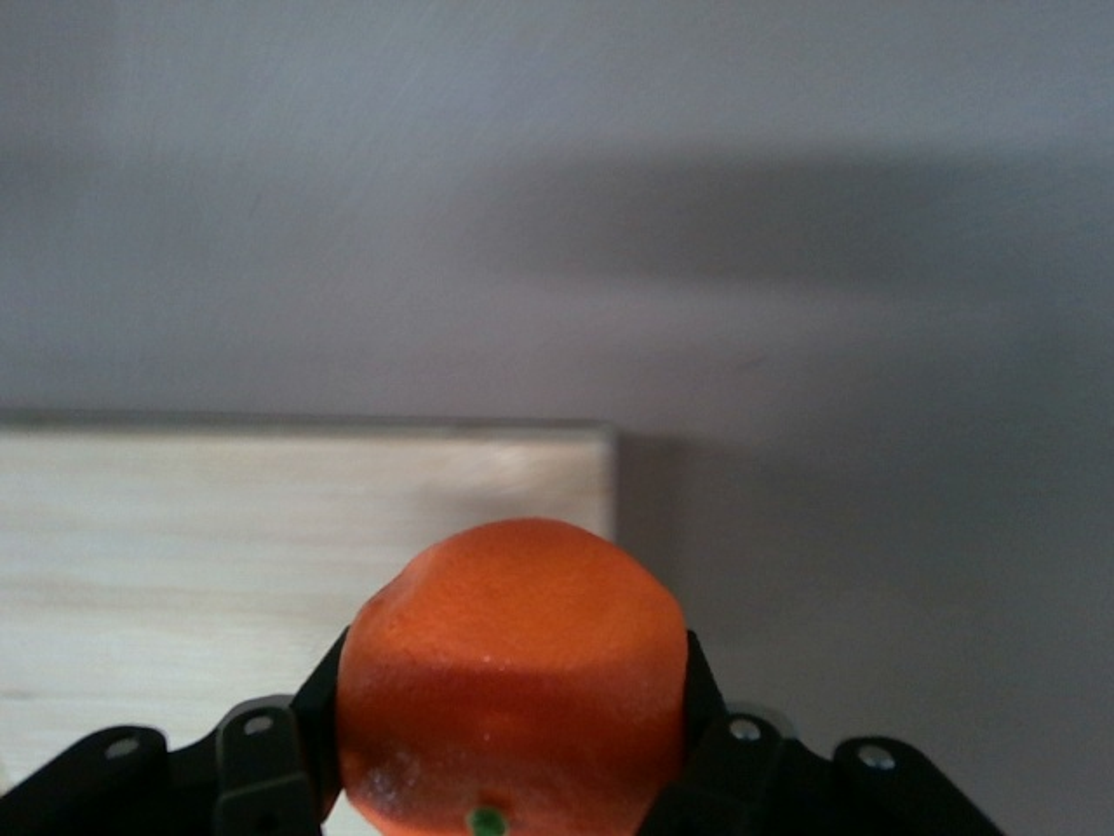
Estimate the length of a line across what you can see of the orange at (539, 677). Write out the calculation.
Real span ≈ 6.4 cm
Endpoints: (338, 677), (683, 677)
Span in pixels = 683 - 338 = 345 px
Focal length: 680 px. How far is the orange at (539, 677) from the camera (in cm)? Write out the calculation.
Depth = focal length · real span / span in pixels = 680 · 6.4 / 345 = 12.6 cm
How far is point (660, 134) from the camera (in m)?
0.18
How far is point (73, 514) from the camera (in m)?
0.22
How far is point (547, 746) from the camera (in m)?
0.11
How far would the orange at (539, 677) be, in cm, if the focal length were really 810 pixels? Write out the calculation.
Depth = focal length · real span / span in pixels = 810 · 6.4 / 345 = 15.0 cm
